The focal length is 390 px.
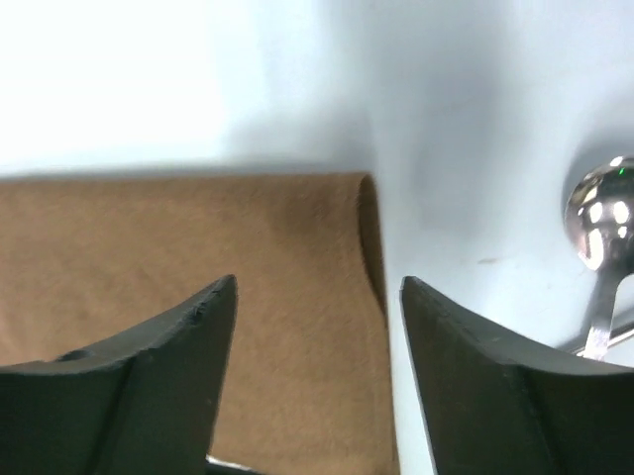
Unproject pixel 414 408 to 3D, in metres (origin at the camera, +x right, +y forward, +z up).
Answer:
(0.056, 0.223, -0.104)

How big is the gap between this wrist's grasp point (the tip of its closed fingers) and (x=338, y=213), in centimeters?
5.5

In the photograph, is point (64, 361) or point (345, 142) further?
point (345, 142)

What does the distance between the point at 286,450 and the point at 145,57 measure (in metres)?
0.278

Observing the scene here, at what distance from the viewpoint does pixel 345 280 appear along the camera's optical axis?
0.210 m

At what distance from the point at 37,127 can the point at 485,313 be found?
311mm

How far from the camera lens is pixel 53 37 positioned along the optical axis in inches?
9.34

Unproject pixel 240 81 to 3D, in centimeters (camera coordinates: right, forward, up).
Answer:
(-4.0, 19.7, 7.5)

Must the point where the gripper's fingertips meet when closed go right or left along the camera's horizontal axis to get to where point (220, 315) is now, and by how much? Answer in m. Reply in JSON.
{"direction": "left", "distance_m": 0.031}

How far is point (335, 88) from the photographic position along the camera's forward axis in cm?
17.8

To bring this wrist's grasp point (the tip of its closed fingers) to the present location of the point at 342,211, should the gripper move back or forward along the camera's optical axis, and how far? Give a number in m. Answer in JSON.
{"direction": "forward", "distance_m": 0.046}

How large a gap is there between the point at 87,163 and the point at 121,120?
0.049 m

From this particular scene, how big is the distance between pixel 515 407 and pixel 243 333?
21.6 cm

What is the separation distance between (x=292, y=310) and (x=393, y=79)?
139mm

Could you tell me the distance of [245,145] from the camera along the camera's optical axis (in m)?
0.208

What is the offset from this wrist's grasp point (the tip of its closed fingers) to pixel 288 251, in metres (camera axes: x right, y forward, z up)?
(-0.016, 0.069, 0.005)

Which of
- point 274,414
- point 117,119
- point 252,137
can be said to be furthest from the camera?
point 274,414

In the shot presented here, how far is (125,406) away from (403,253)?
5.83 inches

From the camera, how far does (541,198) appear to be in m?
0.159

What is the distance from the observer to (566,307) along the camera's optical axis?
17.0 centimetres

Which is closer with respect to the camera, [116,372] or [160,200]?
[116,372]

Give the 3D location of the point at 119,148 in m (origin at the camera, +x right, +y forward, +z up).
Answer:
(-0.126, 0.246, 0.051)

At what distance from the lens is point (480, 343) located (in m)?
0.082

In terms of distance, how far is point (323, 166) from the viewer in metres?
0.194

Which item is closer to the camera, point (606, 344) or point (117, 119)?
point (606, 344)

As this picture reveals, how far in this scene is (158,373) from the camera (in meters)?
0.080

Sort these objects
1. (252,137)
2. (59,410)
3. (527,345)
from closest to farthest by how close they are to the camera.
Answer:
(59,410), (527,345), (252,137)
